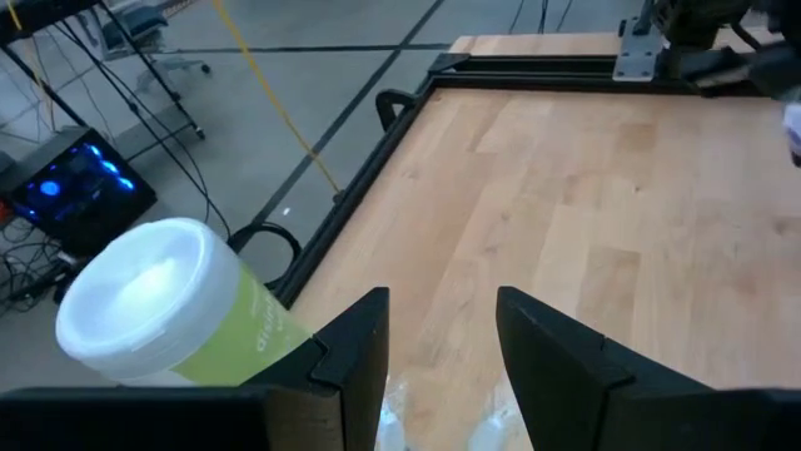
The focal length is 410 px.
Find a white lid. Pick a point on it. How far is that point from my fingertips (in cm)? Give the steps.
Where the fingertips would meet: at (441, 300), depth ≈ 11.0 cm
White lid: at (132, 300), depth ≈ 24.0 cm
Forward = object depth - fingertip depth = 24.0 - 11.0 = 13.0 cm
Right of the fingertips ≈ -17.2 cm
Down from the fingertips ≈ 2.3 cm
Distance = sqrt(forward^2 + right^2 + down^2) = sqrt(13.0^2 + (-17.2)^2 + 2.3^2) = 21.7 cm
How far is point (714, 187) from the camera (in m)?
0.439
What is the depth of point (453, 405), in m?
0.362
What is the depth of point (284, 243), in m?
1.765
